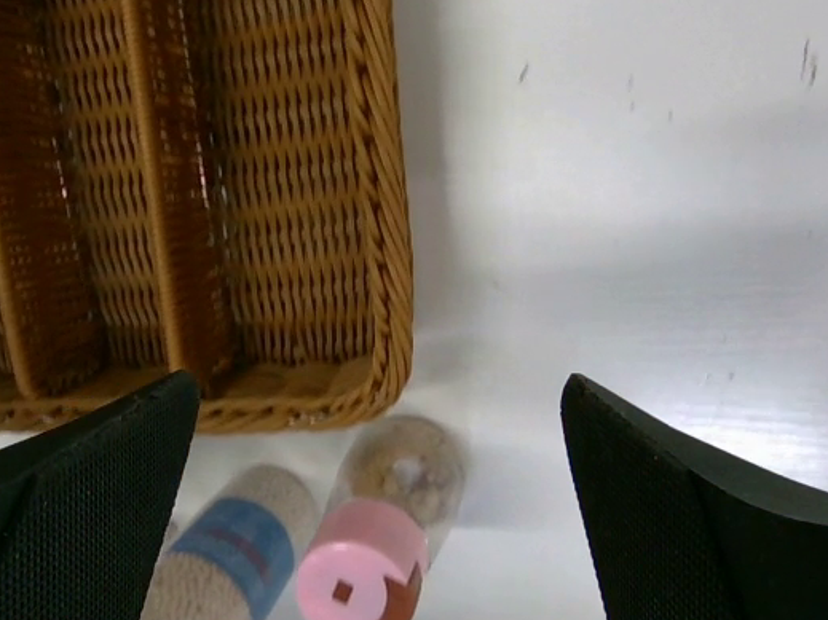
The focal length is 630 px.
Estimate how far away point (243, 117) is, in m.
0.303
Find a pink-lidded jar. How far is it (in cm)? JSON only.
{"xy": [385, 472], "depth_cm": 32.8}
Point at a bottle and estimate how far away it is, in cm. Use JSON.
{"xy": [219, 580], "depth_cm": 26.1}
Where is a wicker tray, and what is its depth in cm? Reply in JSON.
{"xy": [187, 82], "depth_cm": 29.1}
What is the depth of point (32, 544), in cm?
8.4
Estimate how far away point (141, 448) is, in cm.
11.8
